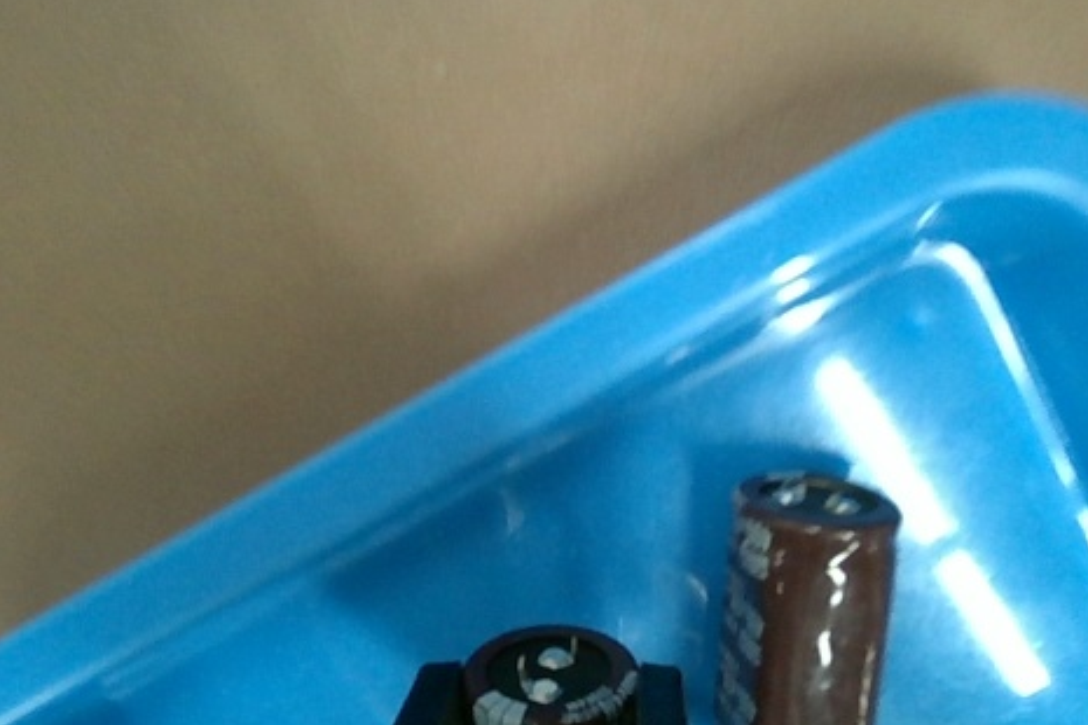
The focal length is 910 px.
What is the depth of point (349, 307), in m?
0.169
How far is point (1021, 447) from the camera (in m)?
0.176
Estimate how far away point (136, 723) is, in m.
0.186
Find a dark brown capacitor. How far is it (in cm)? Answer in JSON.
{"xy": [813, 536], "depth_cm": 15.1}
